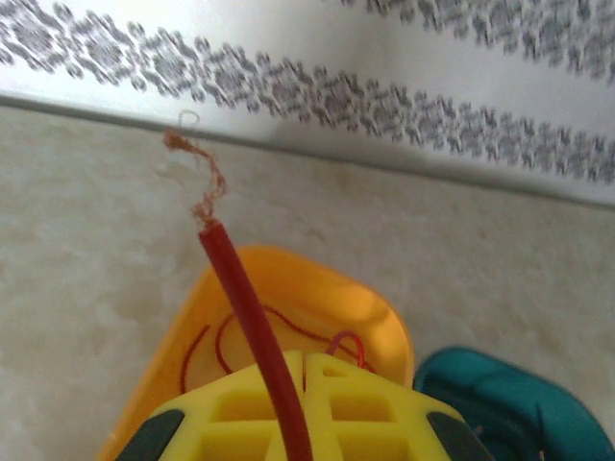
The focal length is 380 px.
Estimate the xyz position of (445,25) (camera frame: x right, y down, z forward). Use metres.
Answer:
(0.139, -0.200, 0.359)

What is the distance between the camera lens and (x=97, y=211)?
1.110ft

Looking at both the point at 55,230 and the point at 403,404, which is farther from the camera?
the point at 55,230

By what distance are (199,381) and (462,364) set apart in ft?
0.663

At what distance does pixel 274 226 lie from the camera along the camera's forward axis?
38.5cm

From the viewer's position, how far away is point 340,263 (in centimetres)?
38.2

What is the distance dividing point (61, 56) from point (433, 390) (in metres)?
0.456

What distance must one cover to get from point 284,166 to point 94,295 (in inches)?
9.40

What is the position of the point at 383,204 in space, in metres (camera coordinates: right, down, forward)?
(0.099, -0.035, 0.451)

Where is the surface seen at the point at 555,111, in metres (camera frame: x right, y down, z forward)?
(0.307, -0.147, 0.450)

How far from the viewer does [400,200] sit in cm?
46.2

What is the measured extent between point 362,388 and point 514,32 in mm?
424

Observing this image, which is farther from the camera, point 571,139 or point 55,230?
point 571,139

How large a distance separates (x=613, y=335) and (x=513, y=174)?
0.765 ft

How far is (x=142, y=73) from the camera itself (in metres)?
0.377

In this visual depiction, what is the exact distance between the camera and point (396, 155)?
487 mm

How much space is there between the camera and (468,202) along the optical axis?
0.498 metres

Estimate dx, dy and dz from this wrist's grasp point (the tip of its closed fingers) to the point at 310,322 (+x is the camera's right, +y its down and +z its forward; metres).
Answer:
(0.008, 0.042, 0.234)

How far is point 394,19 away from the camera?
352 millimetres

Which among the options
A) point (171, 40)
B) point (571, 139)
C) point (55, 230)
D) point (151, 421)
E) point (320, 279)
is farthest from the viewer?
point (571, 139)

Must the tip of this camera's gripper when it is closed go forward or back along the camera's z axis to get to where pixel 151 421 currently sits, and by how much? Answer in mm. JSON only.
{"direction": "back", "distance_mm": 33}

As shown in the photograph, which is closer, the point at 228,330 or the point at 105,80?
the point at 228,330

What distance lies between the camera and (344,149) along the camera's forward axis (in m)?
0.474

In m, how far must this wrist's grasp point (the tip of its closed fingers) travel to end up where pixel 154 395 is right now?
0.176

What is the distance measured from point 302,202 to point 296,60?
0.472 ft

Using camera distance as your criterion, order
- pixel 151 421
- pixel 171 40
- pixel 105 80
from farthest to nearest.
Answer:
pixel 105 80, pixel 171 40, pixel 151 421

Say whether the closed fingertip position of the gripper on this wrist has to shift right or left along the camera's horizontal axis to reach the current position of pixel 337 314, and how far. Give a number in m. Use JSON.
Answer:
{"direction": "right", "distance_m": 0.030}
